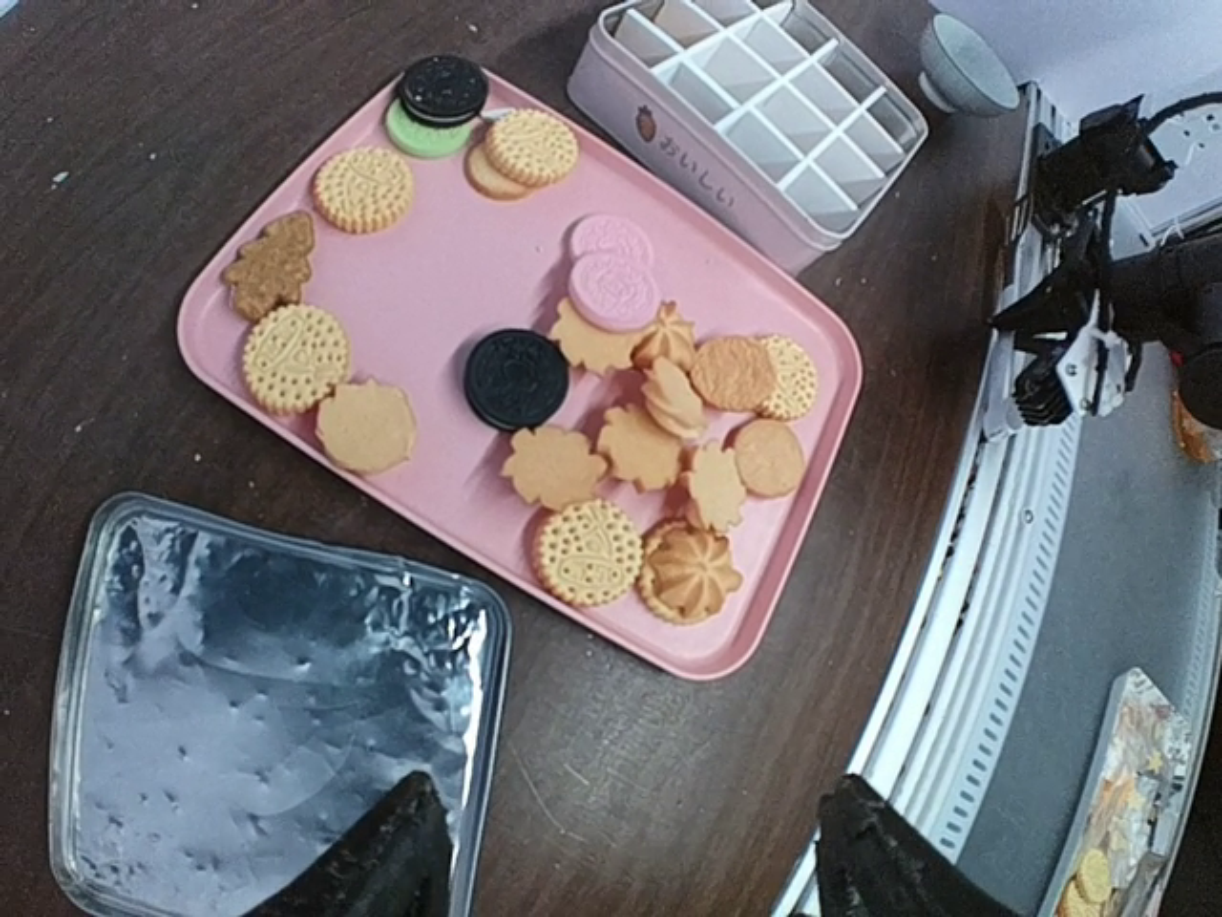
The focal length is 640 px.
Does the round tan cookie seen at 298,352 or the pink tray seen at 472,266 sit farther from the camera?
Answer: The pink tray.
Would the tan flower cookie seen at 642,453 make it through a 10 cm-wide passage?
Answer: Yes.
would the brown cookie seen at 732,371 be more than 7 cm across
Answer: No.
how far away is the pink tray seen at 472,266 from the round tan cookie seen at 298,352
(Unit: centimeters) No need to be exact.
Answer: Around 9 cm.
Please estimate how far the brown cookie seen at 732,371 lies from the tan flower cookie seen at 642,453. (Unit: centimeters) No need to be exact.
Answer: Around 7 cm.
